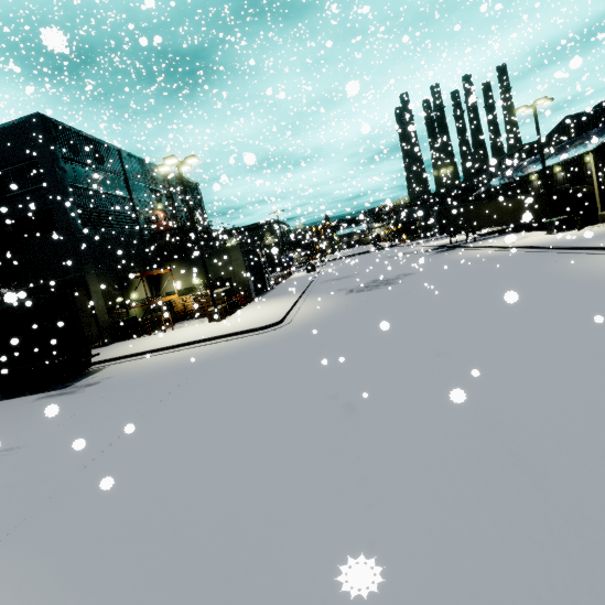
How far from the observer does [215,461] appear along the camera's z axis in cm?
618

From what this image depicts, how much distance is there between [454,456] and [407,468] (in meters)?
0.67

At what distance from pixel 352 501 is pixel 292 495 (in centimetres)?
86

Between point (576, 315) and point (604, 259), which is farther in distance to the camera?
point (604, 259)

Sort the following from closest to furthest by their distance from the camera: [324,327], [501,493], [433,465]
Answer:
[501,493] < [433,465] < [324,327]

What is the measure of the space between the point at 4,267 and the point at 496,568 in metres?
29.3

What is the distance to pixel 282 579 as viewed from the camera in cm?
365

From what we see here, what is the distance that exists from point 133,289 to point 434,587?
28033mm

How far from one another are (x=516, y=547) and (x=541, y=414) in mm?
2573

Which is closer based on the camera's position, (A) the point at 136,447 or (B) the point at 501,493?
(B) the point at 501,493

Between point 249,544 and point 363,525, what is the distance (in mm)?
1339

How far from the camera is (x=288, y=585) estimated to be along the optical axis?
3.56 meters

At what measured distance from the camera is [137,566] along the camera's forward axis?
423cm

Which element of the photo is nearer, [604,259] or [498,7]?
[498,7]

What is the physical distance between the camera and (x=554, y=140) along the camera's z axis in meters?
39.4

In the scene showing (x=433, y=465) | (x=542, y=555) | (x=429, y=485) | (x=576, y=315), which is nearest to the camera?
(x=542, y=555)

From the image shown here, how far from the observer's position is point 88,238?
913 inches

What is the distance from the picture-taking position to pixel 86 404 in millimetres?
11458

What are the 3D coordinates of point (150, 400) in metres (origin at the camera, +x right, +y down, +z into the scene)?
(-4.49, 2.87, 10.37)

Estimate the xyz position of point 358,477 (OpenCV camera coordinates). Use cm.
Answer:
(76, 238, 492)

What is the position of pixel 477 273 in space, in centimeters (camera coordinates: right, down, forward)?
(922, -153, 1882)

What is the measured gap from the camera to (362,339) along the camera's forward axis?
1154 centimetres

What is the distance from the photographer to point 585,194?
113 ft
